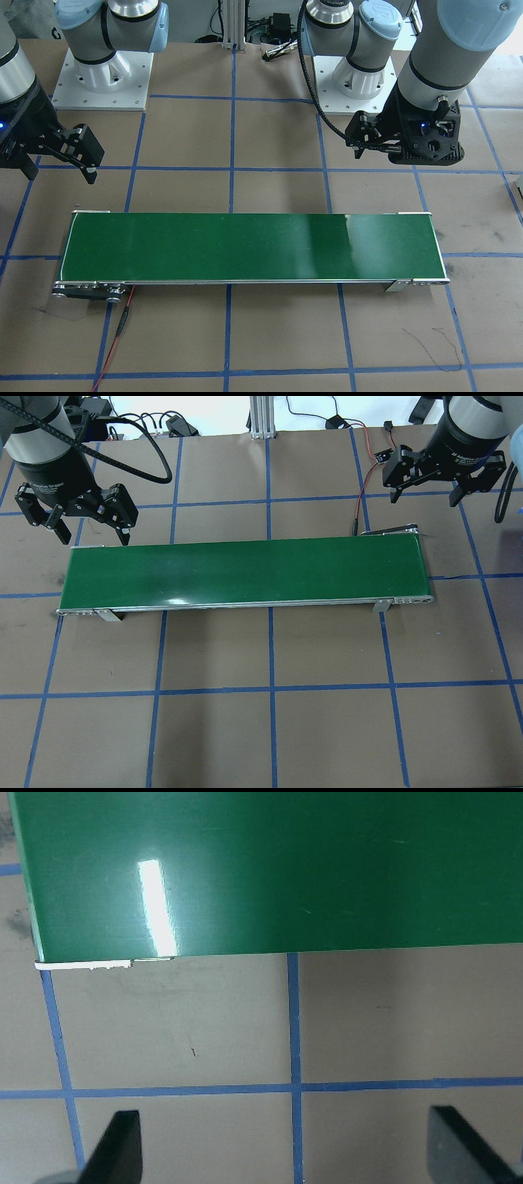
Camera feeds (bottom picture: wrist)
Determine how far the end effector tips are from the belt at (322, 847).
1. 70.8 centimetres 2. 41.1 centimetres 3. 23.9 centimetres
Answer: 3.
